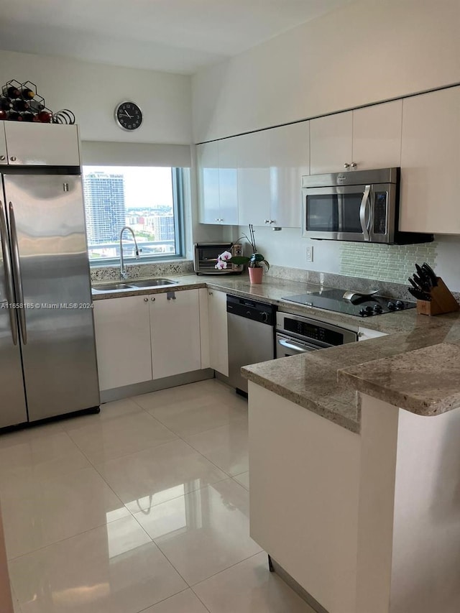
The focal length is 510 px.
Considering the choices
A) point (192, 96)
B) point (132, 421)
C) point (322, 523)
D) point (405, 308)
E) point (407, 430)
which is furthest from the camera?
point (192, 96)

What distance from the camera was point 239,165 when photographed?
13.4ft

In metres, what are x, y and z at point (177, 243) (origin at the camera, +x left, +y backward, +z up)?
(0.51, -4.94, 0.61)

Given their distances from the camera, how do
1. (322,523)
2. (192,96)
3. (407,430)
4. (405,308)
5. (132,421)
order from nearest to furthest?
(407,430) < (322,523) < (405,308) < (132,421) < (192,96)

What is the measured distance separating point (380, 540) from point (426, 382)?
0.47 meters

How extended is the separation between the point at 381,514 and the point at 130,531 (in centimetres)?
153

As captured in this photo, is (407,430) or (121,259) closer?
(407,430)

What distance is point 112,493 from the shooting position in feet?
9.23

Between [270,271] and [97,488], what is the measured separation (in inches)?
91.9

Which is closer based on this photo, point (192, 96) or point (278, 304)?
point (278, 304)

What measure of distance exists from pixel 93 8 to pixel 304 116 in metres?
1.45

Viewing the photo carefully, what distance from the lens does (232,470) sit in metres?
3.01

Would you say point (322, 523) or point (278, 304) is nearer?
point (322, 523)

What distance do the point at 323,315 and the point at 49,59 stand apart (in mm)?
2881

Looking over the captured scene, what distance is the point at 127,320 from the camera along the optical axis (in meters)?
3.98

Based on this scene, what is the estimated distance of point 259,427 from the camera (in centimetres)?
198

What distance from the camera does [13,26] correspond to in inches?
127

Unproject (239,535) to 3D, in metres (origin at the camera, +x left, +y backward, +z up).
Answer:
(-0.05, -2.42, -1.10)

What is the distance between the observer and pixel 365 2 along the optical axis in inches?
112

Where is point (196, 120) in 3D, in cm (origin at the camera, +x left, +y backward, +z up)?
(30, -455, 168)

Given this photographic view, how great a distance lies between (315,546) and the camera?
5.84ft

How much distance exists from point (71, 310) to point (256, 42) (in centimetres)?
236

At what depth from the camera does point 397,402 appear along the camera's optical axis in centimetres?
121
